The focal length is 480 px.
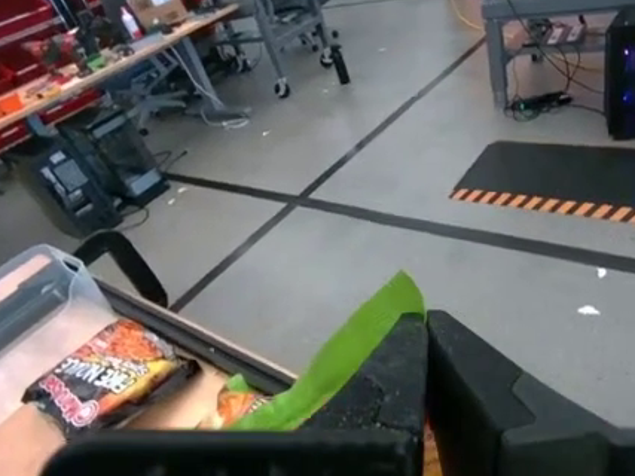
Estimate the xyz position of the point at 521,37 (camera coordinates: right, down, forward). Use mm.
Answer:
(1062, -1044, 2419)

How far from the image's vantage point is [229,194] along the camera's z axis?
2.74m

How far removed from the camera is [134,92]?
406.0 centimetres

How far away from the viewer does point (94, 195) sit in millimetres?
2795

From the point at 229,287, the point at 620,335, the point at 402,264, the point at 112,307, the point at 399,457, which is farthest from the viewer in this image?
the point at 229,287

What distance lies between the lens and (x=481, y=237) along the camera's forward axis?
176.4 centimetres

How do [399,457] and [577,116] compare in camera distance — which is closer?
[399,457]

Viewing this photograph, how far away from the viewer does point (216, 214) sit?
2.60 metres

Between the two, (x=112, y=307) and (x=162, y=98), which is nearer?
(x=112, y=307)

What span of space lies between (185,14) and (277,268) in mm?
2317

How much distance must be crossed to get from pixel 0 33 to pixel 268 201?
110.60 inches

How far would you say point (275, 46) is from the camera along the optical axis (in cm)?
361.7

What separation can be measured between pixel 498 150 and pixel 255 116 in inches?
78.57

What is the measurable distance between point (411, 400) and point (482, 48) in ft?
12.03

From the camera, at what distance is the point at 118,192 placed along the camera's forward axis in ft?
9.70

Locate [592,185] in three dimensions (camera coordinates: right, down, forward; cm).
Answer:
(107.6, -20.8, 177.5)

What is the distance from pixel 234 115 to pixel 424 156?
1899mm

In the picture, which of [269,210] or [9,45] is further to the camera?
[9,45]

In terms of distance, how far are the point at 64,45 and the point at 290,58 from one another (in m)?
2.14

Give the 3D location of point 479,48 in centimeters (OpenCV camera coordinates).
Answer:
(113.8, -132.9, 328.9)

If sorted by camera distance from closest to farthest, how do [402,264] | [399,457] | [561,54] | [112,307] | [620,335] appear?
1. [399,457]
2. [112,307]
3. [620,335]
4. [402,264]
5. [561,54]

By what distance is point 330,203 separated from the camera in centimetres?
231.9

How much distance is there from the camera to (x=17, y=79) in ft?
12.69
